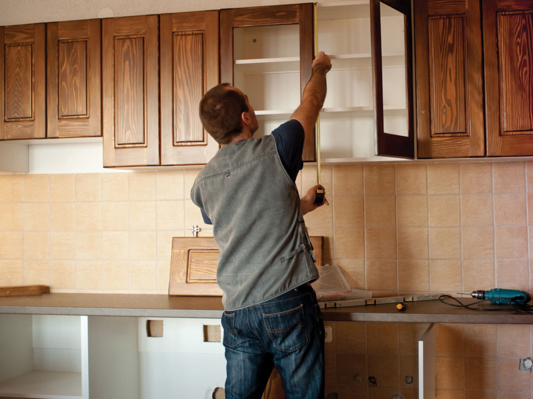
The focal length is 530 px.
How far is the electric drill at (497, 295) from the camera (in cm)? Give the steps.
Endpoints: (471, 294), (530, 297)
Physical size ≈ 25.3 cm
Size in pixels = √((530 - 471)² + (297 - 294)²) = 59 px
Distance from the camera = focal length × physical size / size in pixels = 530 × 25.3 / 59 = 227.3 cm
